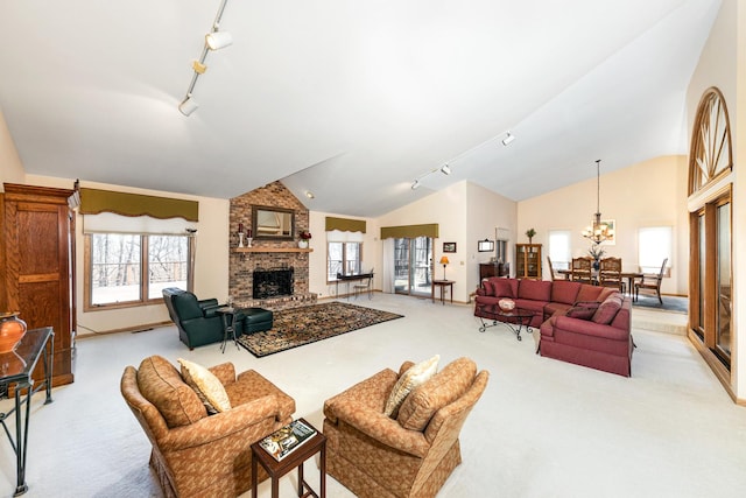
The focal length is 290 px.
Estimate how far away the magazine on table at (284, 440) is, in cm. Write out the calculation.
Opposite edges: (267, 453), (307, 423)
True size ≈ 25.8 cm
Size in the image = √((307 - 267)² + (453 - 423)²) = 50 px
Distance = focal length · true size / size in the image = 290 · 25.8 / 50 = 149.6 cm
